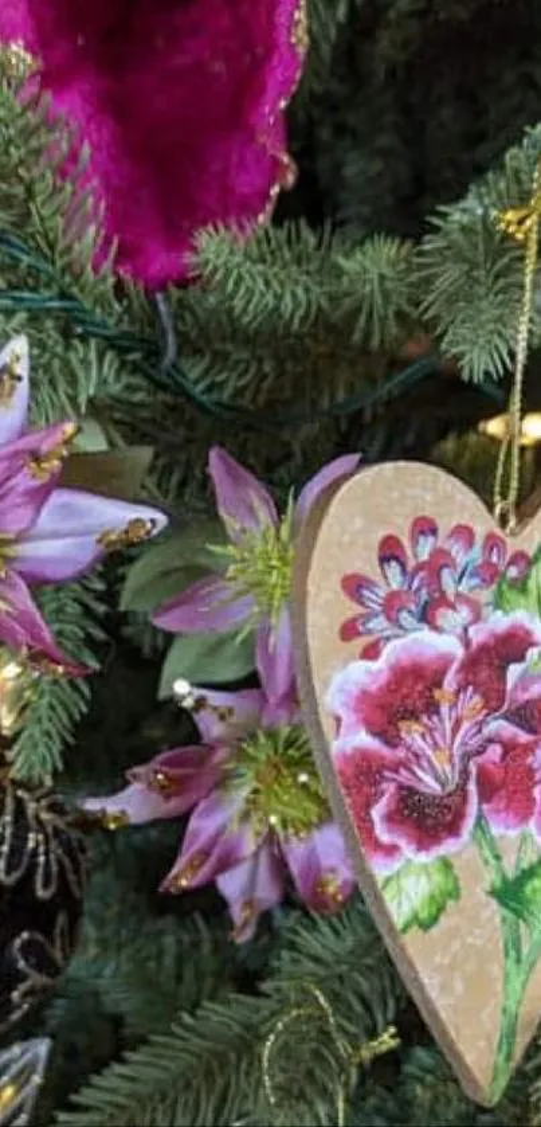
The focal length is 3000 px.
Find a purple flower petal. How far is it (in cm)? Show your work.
Location: (78, 533)
Edge pixels: (14, 562), (156, 509)
Span in the image = sqrt((156 - 14)**2 + (562 - 509)**2) = 152 px
Real span ~ 3.3 cm
Depth = focal length * real span / span in the image = 3000 * 3.3 / 152 = 65.1 cm
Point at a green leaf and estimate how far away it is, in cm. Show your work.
Location: (172, 566)
Edge pixels: (121, 606), (222, 527)
Span in the image = sqrt((222 - 121)**2 + (606 - 527)**2) = 128 px
Real span ~ 3.0 cm
Depth = focal length * real span / span in the image = 3000 * 3.0 / 128 = 70.3 cm
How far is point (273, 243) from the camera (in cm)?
70.0
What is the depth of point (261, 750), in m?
0.712
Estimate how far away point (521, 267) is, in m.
0.681
